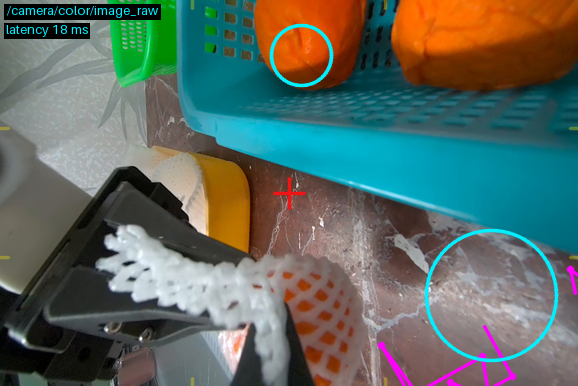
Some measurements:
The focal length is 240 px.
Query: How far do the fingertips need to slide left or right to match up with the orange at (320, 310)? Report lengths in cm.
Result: 2.0 centimetres right
